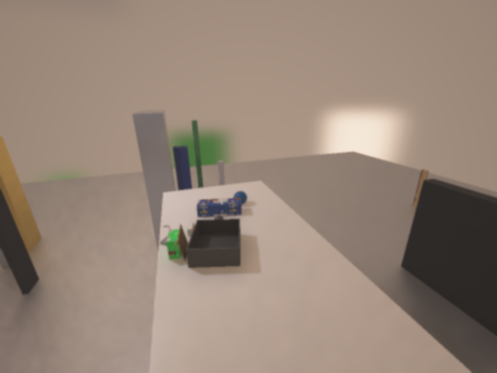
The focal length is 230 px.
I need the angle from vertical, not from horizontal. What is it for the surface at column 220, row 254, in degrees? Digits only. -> 0
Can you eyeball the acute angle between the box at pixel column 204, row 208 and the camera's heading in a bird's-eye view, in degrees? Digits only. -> 86
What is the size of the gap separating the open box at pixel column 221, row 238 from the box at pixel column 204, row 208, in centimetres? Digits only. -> 14.1
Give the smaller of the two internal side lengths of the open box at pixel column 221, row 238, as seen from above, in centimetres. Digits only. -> 15.0
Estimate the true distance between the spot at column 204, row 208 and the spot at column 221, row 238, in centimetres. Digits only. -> 19.7
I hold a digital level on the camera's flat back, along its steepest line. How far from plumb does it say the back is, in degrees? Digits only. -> 21
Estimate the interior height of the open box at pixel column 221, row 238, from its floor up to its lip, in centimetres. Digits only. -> 6.2
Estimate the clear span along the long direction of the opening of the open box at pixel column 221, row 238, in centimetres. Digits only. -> 17.2
